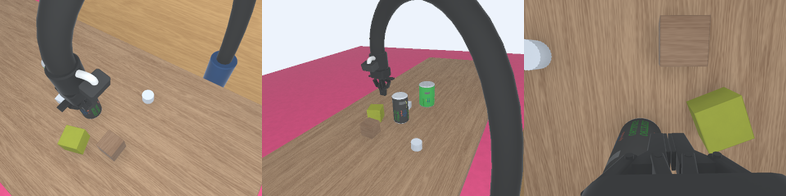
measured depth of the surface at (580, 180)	30.6 cm
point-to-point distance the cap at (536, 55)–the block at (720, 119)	24.4 cm
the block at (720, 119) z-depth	21.9 cm
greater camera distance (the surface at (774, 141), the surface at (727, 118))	the surface at (774, 141)
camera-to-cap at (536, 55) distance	23.2 cm
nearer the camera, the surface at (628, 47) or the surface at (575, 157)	the surface at (628, 47)
